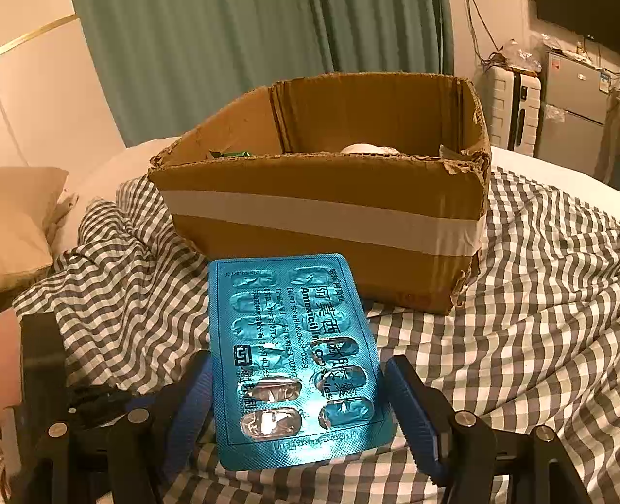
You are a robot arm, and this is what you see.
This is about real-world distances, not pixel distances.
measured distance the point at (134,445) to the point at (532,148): 181 centimeters.
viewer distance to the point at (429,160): 15 centimeters.
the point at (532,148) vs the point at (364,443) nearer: The point at (364,443).
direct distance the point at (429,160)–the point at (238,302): 12 centimeters.
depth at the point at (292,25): 150 centimeters.
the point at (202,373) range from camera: 9 centimeters.
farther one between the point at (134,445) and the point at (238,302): The point at (238,302).
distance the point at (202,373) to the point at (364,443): 7 centimeters.
